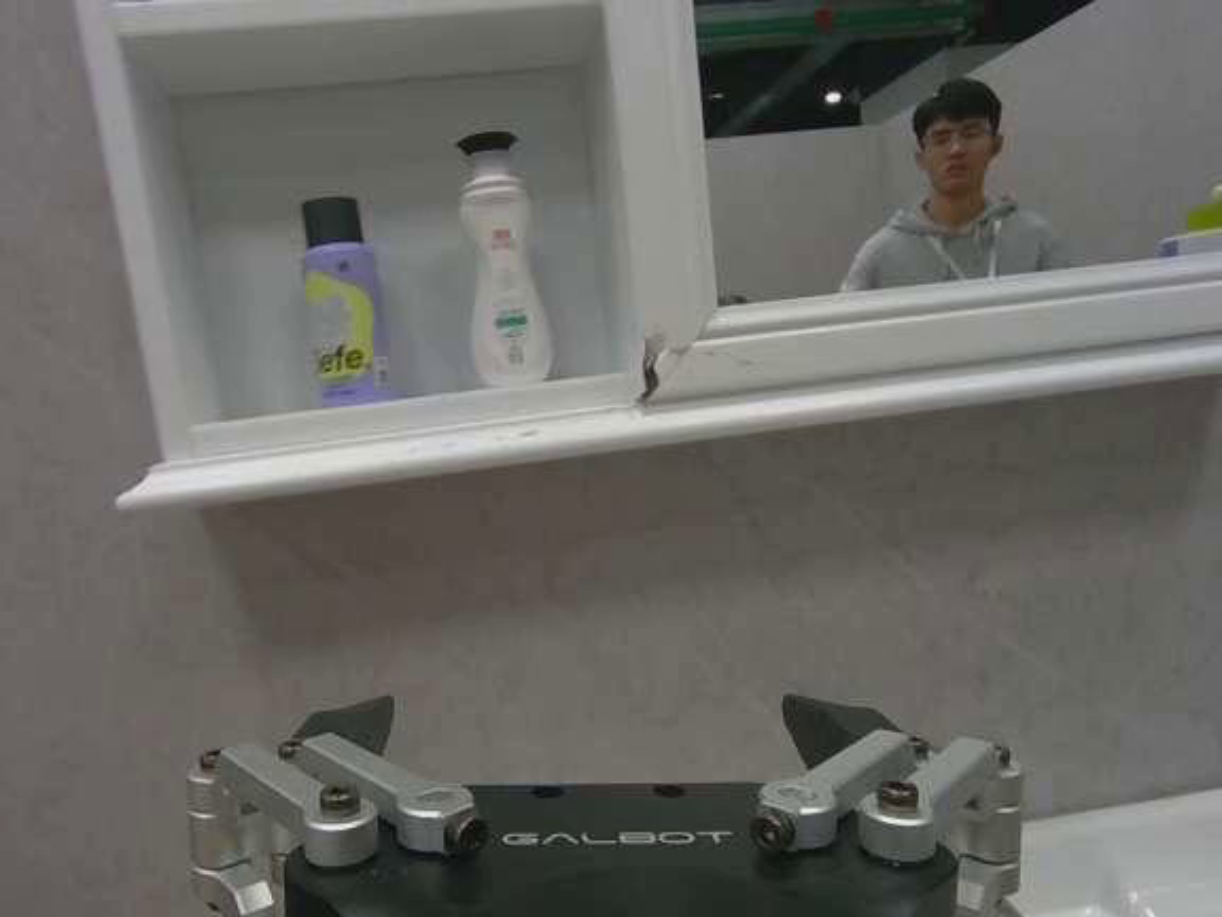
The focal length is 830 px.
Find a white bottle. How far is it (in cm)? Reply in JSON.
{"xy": [505, 266], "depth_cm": 18.7}
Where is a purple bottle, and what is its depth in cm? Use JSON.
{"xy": [348, 302], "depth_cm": 18.5}
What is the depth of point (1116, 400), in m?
0.233
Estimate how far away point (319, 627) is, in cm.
21.6
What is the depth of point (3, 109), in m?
0.195
